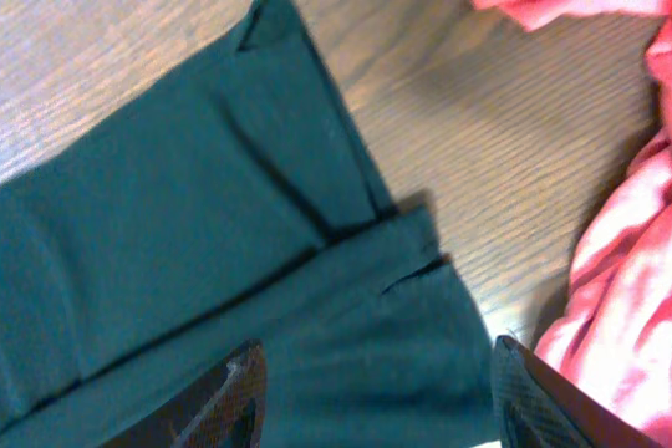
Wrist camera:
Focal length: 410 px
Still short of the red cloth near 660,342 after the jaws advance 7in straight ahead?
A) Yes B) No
B

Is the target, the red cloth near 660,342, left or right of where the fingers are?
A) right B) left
A

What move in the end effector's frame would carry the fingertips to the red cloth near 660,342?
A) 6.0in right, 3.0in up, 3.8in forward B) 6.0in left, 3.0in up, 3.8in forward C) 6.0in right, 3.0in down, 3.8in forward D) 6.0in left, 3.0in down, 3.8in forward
C

